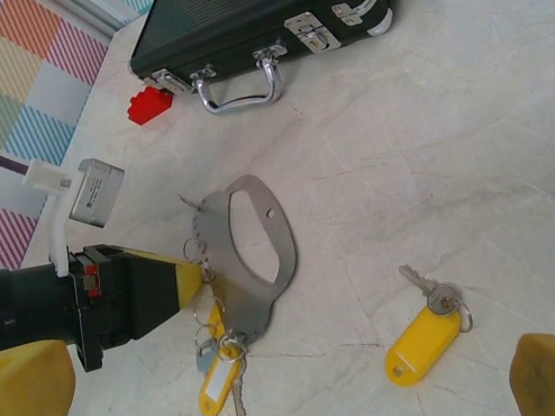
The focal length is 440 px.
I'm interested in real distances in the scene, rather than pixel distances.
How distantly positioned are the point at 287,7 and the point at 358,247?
0.18 meters

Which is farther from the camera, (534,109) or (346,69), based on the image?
(346,69)

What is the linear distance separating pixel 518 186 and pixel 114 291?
24.2 centimetres

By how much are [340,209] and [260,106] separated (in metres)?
0.15

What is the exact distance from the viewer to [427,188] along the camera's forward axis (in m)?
0.25

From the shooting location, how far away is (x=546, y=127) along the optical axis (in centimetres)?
21.9

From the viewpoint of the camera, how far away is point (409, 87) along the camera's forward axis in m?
0.29

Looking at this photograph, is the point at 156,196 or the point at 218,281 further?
the point at 156,196

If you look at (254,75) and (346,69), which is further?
(254,75)

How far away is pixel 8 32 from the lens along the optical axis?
71.8cm

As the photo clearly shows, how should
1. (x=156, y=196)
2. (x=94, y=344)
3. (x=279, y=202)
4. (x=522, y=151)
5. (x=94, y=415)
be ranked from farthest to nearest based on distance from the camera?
(x=156, y=196)
(x=94, y=415)
(x=279, y=202)
(x=94, y=344)
(x=522, y=151)

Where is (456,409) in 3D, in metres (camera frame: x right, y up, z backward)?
(0.083, -0.093, -0.204)

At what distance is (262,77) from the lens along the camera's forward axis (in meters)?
0.41

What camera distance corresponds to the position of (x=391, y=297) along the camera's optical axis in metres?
0.24

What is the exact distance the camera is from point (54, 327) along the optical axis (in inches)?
10.67

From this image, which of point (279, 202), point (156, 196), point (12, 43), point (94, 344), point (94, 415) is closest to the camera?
point (94, 344)

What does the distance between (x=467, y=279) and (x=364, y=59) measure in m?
0.18

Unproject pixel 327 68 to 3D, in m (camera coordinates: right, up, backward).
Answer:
(0.040, 0.112, -0.350)

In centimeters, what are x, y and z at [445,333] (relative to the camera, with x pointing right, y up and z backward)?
(8.2, -6.1, -21.5)

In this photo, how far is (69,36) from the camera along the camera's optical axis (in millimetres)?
787

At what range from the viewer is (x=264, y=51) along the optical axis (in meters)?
0.36

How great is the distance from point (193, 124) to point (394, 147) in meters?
0.25

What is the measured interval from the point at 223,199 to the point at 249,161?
0.04 metres
